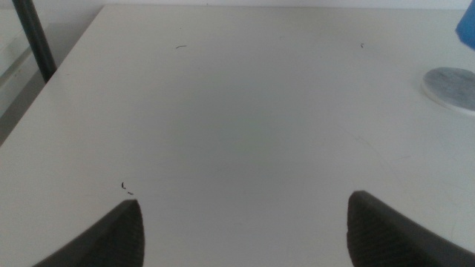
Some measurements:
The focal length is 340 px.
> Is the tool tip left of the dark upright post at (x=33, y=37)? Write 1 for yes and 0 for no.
0
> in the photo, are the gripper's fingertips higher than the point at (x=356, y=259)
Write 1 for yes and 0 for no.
1.
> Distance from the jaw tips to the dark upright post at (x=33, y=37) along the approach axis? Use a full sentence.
Along the gripper's pointing direction, the dark upright post at (x=33, y=37) lies ahead of the fingertips by 285 millimetres.
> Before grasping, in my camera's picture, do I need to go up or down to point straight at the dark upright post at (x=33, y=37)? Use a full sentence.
From the wrist cam's viewpoint, getting the tool on the dark upright post at (x=33, y=37) means going up.
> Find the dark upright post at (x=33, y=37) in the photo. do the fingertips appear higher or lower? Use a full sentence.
The fingertips are lower in the photo.
